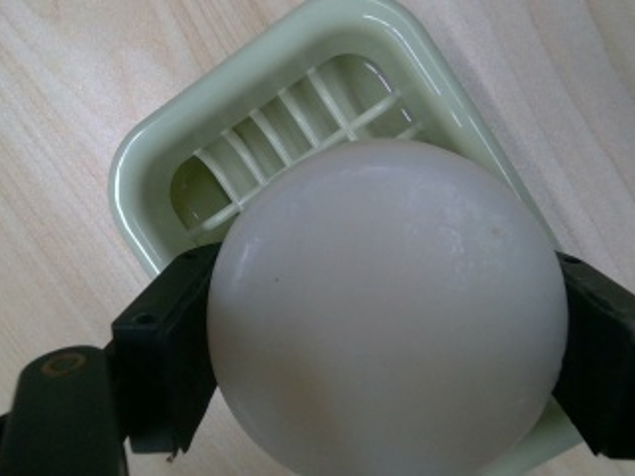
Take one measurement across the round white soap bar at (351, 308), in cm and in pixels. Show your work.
Actual span ~ 6.3 cm
Edges: (209, 308), (564, 308)
Span in pixels = 564 - 209 = 355 px
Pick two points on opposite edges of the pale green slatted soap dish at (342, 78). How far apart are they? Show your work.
Actual span ~ 8.1 cm
Edges: (118, 153), (472, 106)
Span in pixels = sqrt((472 - 118)**2 + (153 - 106)**2) = 357 px
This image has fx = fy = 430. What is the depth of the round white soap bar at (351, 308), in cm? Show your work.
Distance = focal length * actual span / span in pixels = 430 * 6.3 / 355 = 7.6 cm
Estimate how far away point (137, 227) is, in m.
0.10
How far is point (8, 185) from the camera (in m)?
0.14
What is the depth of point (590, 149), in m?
0.12
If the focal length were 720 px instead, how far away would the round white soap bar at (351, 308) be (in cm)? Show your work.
Distance = focal length * actual span / span in pixels = 720 * 6.3 / 355 = 12.8 cm
